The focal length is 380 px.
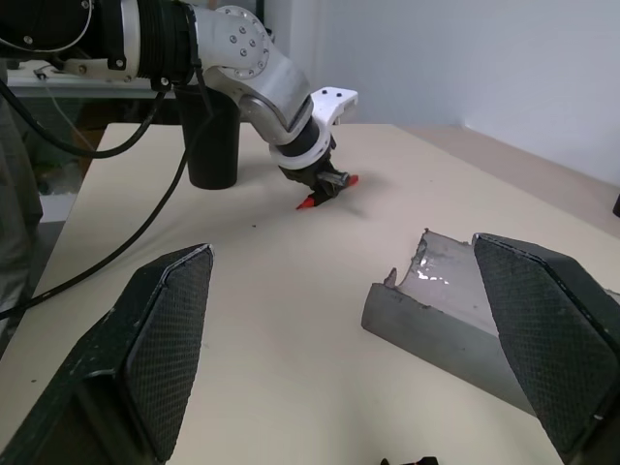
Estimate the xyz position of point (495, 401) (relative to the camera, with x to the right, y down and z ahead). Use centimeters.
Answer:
(11.3, 10.2, 22.3)

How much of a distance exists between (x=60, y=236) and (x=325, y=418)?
0.28m

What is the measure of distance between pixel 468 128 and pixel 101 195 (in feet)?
2.54

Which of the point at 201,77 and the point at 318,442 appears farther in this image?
the point at 201,77

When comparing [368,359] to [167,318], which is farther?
[368,359]

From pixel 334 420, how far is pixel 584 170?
67.9 centimetres

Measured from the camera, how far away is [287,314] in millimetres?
276

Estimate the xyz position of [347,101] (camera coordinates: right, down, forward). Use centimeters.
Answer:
(4.4, -13.8, 40.3)

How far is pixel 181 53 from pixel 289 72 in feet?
0.29

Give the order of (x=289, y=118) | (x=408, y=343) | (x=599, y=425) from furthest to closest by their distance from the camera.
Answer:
(x=289, y=118)
(x=408, y=343)
(x=599, y=425)

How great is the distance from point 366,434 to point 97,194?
1.221 ft

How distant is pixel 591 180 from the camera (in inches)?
24.19

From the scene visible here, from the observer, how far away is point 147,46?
25.0 cm

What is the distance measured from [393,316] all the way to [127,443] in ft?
0.69

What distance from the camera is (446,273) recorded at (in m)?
0.31

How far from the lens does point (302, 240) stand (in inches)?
14.47

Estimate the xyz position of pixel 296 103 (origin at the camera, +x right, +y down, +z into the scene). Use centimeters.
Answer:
(-0.8, -11.0, 32.6)

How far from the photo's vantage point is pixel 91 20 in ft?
0.76

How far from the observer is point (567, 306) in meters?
0.07

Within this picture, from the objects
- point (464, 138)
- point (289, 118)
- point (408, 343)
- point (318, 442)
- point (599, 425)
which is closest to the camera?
point (599, 425)

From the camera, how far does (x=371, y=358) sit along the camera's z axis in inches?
9.68

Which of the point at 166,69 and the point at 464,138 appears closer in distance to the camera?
the point at 166,69

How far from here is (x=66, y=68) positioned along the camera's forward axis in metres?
0.25
